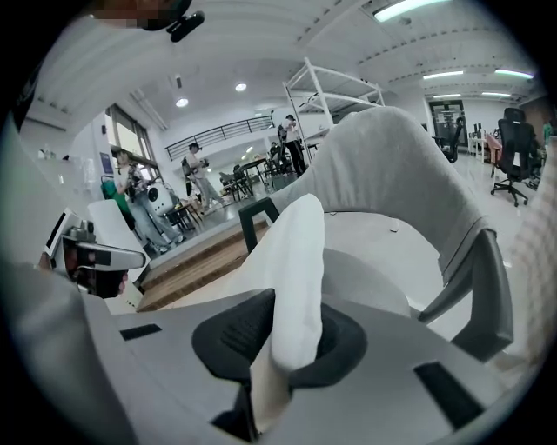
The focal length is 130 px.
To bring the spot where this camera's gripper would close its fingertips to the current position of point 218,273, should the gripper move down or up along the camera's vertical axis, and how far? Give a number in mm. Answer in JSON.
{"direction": "down", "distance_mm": 425}

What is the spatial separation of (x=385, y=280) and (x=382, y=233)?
968 millimetres

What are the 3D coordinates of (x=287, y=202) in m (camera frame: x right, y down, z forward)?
(0.016, -0.078, 0.440)

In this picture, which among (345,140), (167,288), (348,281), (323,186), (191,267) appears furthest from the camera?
(191,267)

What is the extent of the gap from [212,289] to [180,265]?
594 millimetres

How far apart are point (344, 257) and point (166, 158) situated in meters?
7.517

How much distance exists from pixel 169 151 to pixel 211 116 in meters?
2.582

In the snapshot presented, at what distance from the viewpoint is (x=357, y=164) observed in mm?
312

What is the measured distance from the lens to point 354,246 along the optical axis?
97.6cm

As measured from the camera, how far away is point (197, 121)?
15.244 ft

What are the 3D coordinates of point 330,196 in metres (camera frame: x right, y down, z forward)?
(0.151, -0.091, 0.404)

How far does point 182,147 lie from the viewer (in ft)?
15.656

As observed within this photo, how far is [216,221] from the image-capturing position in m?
1.983

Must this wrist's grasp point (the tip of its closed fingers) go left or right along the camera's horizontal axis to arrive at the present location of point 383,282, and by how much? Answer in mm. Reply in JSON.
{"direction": "right", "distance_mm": 229}

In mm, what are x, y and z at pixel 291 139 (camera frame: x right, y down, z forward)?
(224, -2123, 2925)

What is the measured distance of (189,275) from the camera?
119.6 centimetres

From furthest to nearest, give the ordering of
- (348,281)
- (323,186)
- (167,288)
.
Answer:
(167,288) > (323,186) > (348,281)

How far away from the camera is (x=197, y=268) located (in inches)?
50.63

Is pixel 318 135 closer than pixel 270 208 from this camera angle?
No

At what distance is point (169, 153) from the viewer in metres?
4.573

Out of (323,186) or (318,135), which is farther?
(318,135)

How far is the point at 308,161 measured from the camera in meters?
1.947

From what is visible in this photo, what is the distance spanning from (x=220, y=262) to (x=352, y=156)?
4.574 ft

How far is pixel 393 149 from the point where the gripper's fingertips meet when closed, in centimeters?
33.7

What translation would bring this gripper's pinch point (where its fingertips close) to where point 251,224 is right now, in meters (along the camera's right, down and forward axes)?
(-0.096, -0.054, 0.314)

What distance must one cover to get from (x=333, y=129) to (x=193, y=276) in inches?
62.50

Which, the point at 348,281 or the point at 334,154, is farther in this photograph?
the point at 334,154
